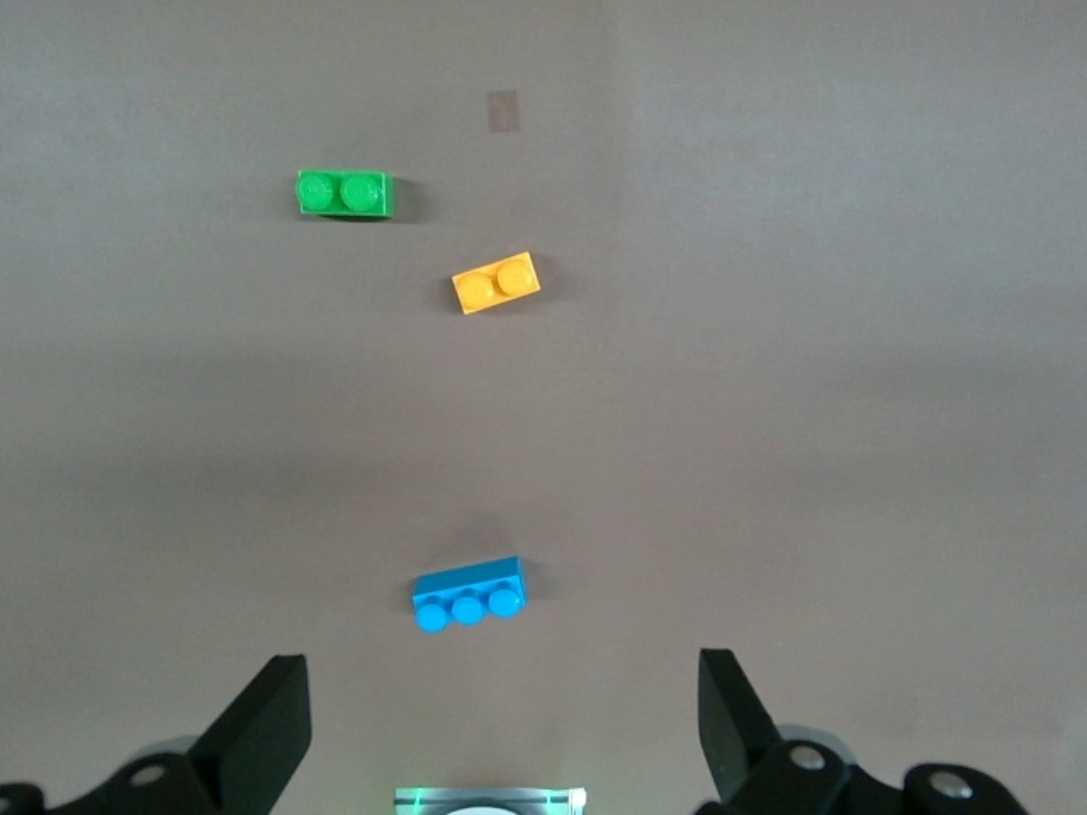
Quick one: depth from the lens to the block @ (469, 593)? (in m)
About 0.562 m from the camera.
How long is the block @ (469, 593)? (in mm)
My estimate is 94 mm.
